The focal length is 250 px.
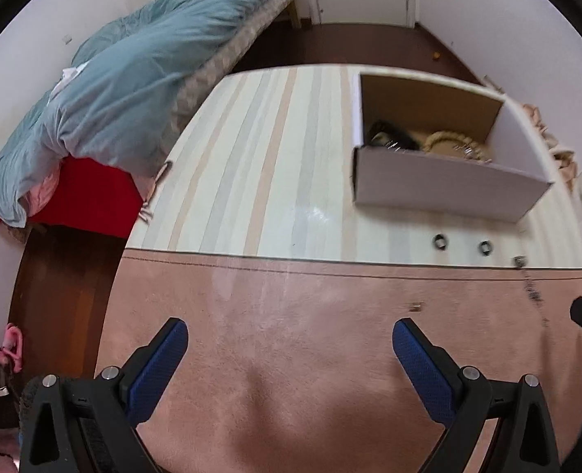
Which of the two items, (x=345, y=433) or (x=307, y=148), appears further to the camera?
(x=307, y=148)

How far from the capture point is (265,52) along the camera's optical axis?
4.646ft

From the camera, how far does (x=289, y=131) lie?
11.02 inches

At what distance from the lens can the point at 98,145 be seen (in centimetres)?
27.7

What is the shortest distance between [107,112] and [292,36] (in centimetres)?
191.5

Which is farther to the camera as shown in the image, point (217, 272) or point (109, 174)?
point (109, 174)

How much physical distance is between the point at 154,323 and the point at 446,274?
0.260 metres

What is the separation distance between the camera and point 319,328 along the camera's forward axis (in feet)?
0.581

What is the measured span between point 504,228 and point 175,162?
1.272ft

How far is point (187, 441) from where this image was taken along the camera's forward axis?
0.144m

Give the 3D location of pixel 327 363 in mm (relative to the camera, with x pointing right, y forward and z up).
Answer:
(26, 164, -92)

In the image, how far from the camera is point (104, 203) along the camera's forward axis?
45.3 centimetres

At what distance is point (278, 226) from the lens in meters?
0.223

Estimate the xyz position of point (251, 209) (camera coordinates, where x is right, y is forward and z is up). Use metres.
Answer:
(-0.037, 0.237, 0.026)

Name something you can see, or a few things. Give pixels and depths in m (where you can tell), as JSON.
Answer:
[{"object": "blue quilt", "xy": [123, 92], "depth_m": 0.267}, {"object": "white cardboard box", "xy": [443, 182], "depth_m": 0.165}, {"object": "beaded necklace", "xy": [451, 143]}, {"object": "pink cloth", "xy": [287, 337], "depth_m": 0.178}]

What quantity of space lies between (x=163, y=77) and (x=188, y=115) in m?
0.117

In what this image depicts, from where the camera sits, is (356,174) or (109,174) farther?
(109,174)

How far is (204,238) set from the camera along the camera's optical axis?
0.231m
